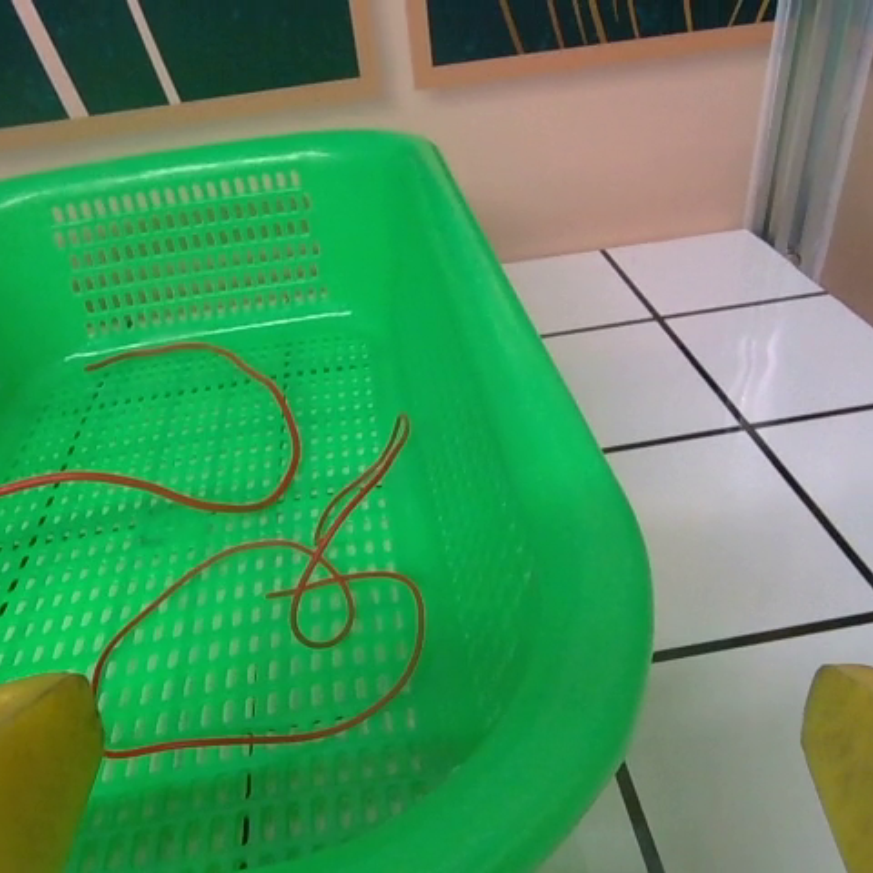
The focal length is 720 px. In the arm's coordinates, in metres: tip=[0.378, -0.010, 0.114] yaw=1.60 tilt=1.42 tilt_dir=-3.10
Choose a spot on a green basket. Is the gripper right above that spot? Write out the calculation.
Green basket: pixel (582, 546)
Going straight down, the gripper lands at: (461, 763)
Gap right in the image ~ 0.023 m
Gap up in the image ~ 0.035 m
Image right, in the arm's axes = (cos(yaw), sin(yaw)) = (cos(1.60), sin(1.60)) = (-0.029, 1.000)
Image up, in the arm's axes = (-sin(yaw), cos(yaw)) = (-1.000, -0.029)
Move = gap right * image right + gap up * image up = 0.023 * (-0.029, 1.000) + 0.035 * (-1.000, -0.029) = (-0.036, 0.022) m
New position = tip + move = (0.378, -0.010) + (-0.036, 0.022) = (0.342, 0.012) m
Distance to move = sqrt((-0.036)**2 + 0.022**2) = 0.042 m
Lined up (within 0.02 m)? 0.042 >= 0.02, so no
